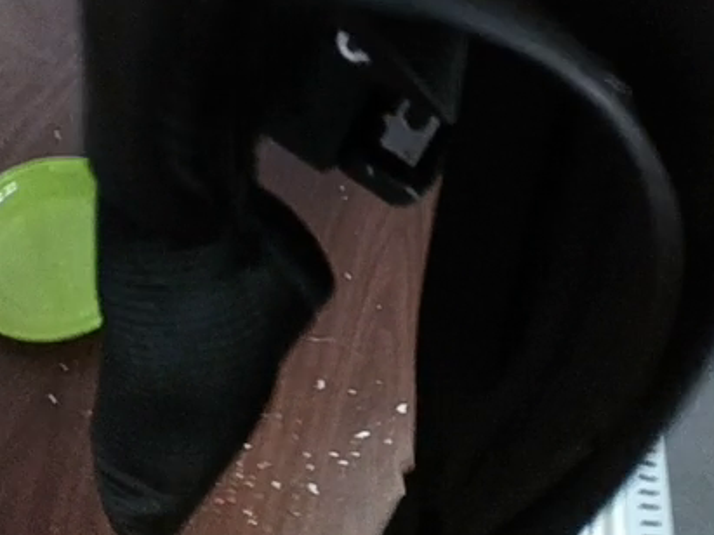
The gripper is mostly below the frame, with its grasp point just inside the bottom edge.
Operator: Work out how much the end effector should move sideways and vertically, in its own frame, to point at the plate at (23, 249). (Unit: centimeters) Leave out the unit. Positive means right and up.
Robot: -28.8, -6.7
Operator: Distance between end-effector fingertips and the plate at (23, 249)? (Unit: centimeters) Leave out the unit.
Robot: 36.9
